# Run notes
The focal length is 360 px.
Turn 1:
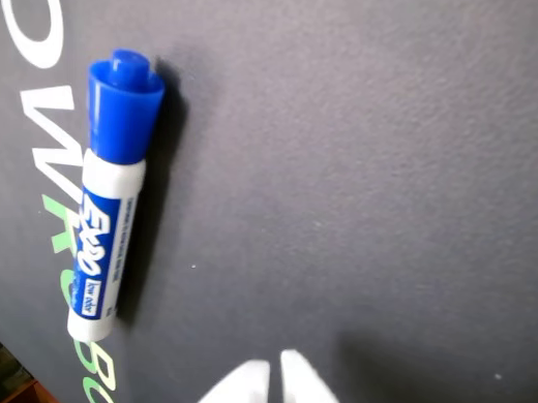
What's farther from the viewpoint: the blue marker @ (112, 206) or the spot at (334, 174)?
The blue marker @ (112, 206).
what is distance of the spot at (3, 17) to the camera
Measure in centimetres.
13.2 cm.
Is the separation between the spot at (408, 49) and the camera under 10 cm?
Yes.
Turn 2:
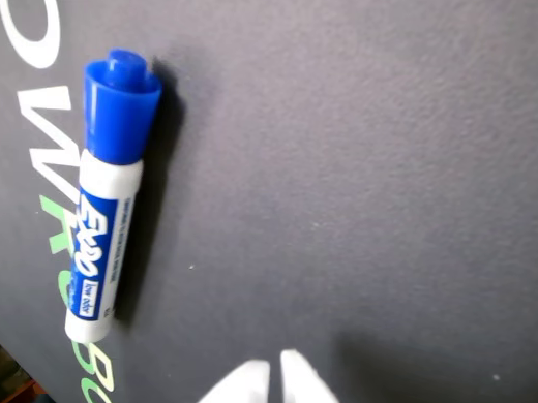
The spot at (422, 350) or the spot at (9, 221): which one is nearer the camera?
The spot at (422, 350).
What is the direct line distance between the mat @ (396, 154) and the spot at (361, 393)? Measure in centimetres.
6.7 cm.
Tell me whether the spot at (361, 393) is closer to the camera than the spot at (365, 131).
No.
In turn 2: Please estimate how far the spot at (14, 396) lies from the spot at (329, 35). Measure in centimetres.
200.3 cm.
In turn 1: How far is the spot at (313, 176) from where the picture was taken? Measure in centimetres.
8.3 cm.
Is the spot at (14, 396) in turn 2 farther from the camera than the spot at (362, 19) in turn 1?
Yes.
